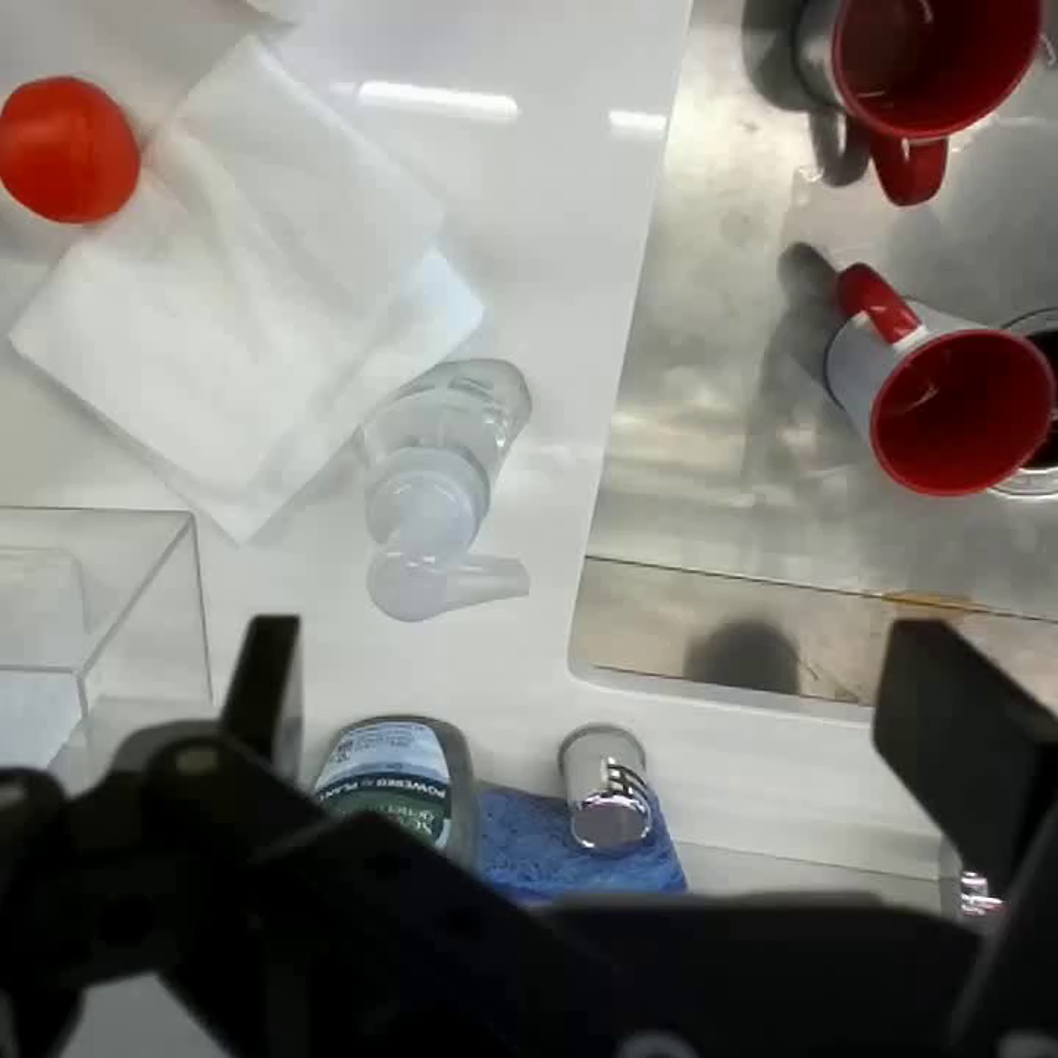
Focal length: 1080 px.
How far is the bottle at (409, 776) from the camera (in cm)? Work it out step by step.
Real span ≈ 8.2 cm
Edges: (332, 745), (477, 803)
Span in pixels = √((477 - 332)² + (803 - 745)²) = 156 px
Distance from the camera = focal length × real span / span in pixels = 1080 × 8.2 / 156 = 56.8 cm
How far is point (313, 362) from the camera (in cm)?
48.9
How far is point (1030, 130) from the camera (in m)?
0.55
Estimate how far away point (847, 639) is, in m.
0.58
